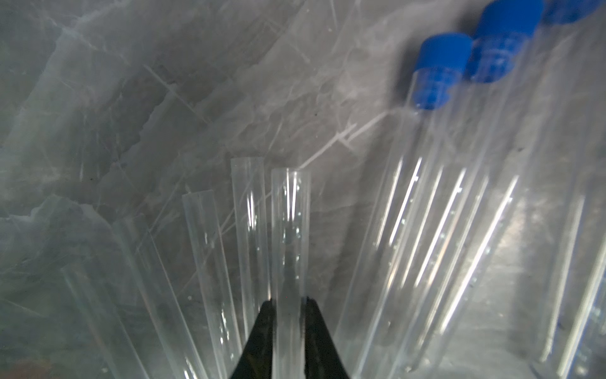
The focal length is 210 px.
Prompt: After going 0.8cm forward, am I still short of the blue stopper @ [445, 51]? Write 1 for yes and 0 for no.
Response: 1

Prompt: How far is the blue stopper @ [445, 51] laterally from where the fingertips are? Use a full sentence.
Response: In the left-right direction, the blue stopper @ [445, 51] is displaced from the claw by 5.0cm right.

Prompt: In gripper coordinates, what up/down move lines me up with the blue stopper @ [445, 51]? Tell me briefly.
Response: Go 9.5cm up.

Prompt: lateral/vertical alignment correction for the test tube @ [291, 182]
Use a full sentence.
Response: The end effector points straight at the test tube @ [291, 182] after shifting 0.3cm left and 4.5cm up.

